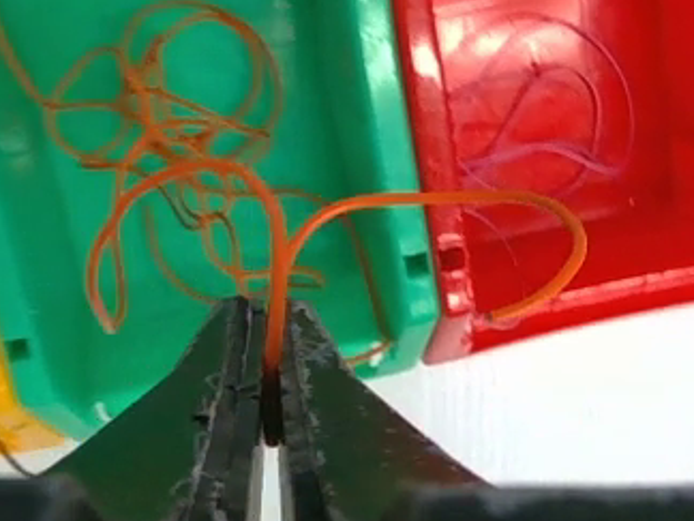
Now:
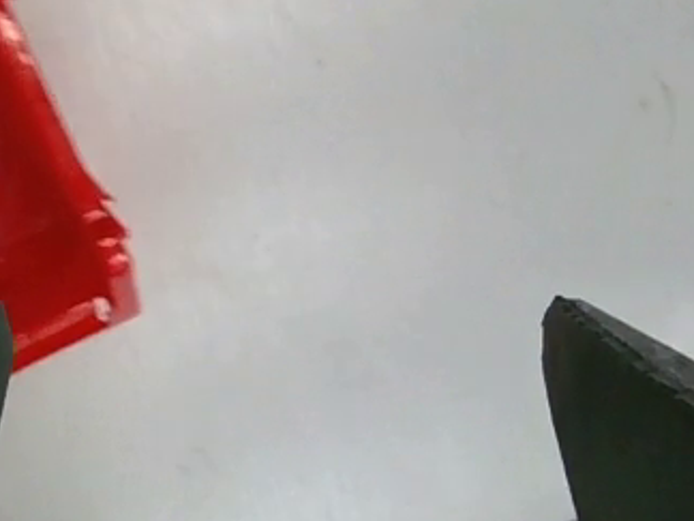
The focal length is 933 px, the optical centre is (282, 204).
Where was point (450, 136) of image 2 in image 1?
out of view
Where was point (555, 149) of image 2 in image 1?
out of view
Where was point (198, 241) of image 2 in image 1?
out of view
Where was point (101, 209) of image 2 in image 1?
out of view
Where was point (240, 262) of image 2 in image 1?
out of view
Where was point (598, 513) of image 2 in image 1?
on the gripper
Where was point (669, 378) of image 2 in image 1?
on the gripper
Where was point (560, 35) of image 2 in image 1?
out of view
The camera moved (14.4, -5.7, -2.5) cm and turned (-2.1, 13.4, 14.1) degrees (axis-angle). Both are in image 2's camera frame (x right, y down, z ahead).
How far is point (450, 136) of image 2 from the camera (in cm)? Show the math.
Match in image 1: out of view, so can't triangulate
Depth by eye ~ 44.2 cm
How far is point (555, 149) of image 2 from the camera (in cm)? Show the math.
Match in image 1: out of view, so can't triangulate
Depth by eye ~ 46.6 cm
